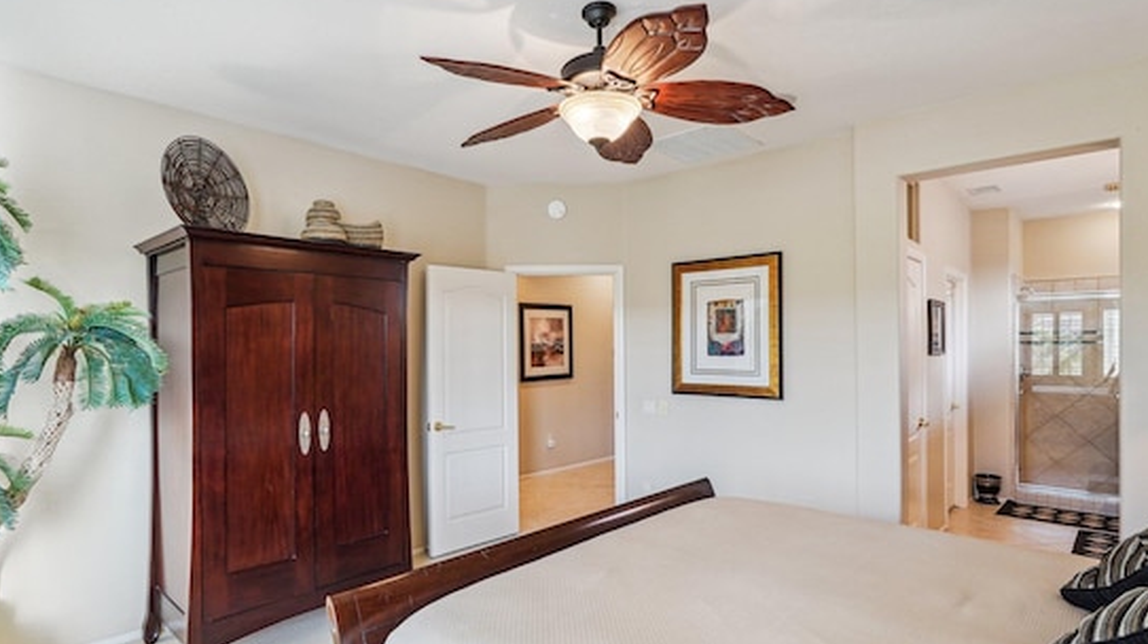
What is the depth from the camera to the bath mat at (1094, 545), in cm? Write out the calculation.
Opposite edges: (1074, 537), (1117, 544)
Physical size across the line of sight ≈ 29.6 cm
Size in pixels = √((1117 - 1074)² + (544 - 537)²) = 44 px
Focal length ≈ 610 px
Distance from the camera = focal length × physical size / size in pixels = 610 × 29.6 / 44 = 410.4 cm
